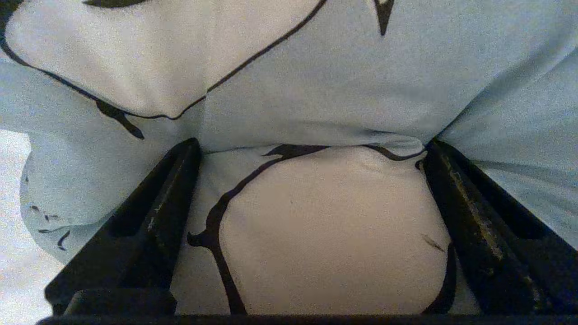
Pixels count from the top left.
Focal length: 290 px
Measured from the camera, pixel (x=42, y=265) is 201 mm away.
Pixel (x=26, y=290) appears at a camera distance of 198 mm.
Measured point to point, pixel (x=42, y=265) and pixel (x=26, y=290) are 18 mm apart.
